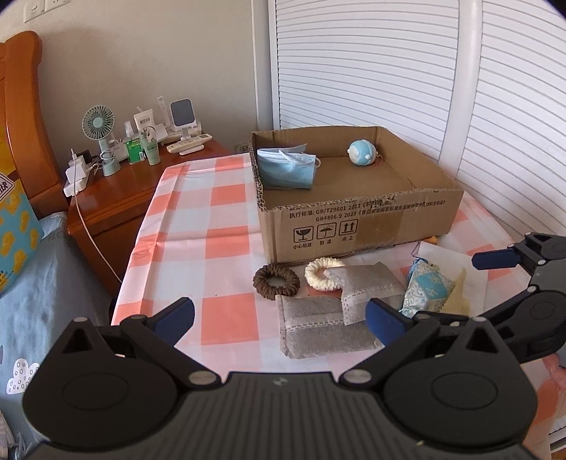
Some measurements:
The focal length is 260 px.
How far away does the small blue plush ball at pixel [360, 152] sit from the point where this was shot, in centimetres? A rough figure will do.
The camera sees the small blue plush ball at pixel [360, 152] at a depth of 42 centimetres.
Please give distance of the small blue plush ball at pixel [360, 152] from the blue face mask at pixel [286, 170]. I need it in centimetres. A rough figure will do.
The small blue plush ball at pixel [360, 152] and the blue face mask at pixel [286, 170] sit about 15 centimetres from each other.
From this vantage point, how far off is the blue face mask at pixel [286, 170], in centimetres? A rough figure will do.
The estimated depth of the blue face mask at pixel [286, 170] from the camera is 36 centimetres.
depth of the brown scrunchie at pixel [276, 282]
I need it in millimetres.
The brown scrunchie at pixel [276, 282] appears at a camera distance of 272 millimetres.
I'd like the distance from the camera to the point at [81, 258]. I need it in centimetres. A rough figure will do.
The point at [81, 258] has a depth from the camera of 53 centimetres.
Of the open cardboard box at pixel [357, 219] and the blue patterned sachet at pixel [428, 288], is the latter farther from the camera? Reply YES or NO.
NO
